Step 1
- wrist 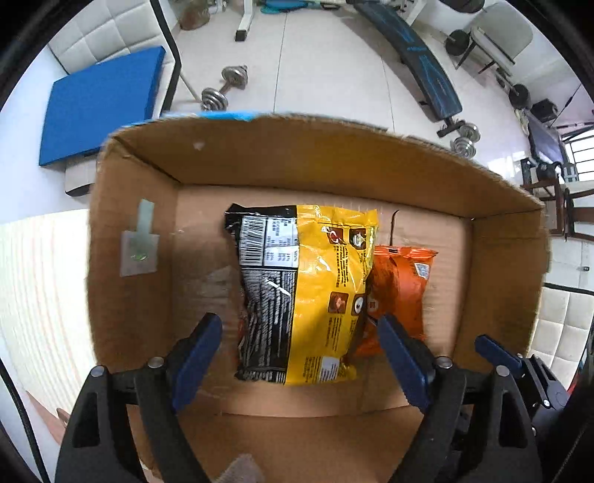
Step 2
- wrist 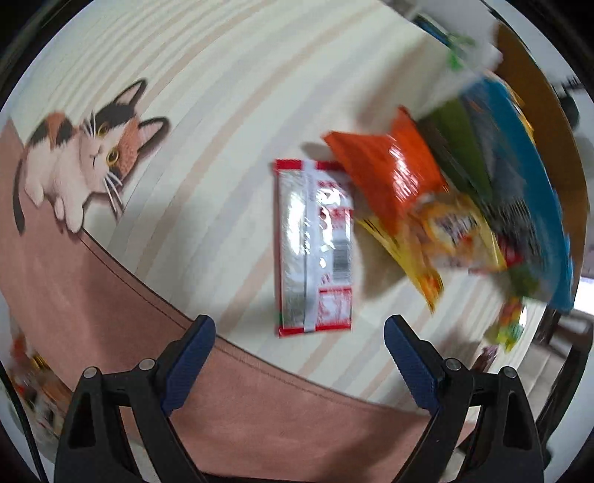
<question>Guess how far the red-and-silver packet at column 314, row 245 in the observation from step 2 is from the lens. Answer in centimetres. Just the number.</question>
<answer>16.7</answer>
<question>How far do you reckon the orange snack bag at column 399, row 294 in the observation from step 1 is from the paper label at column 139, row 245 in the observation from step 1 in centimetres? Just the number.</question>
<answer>20.0</answer>
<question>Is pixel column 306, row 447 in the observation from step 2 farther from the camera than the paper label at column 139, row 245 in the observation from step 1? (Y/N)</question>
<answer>Y</answer>
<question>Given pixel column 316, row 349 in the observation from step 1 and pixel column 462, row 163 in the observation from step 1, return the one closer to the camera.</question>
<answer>pixel column 462, row 163 in the observation from step 1</answer>
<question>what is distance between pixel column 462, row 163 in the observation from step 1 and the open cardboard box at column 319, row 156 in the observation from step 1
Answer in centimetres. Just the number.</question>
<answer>8.5</answer>
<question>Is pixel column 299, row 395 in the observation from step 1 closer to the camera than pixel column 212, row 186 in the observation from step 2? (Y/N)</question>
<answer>N</answer>
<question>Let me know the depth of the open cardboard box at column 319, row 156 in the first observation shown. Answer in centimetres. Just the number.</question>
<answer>12.4</answer>
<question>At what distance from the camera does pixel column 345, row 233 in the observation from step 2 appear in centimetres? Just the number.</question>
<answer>16.9</answer>
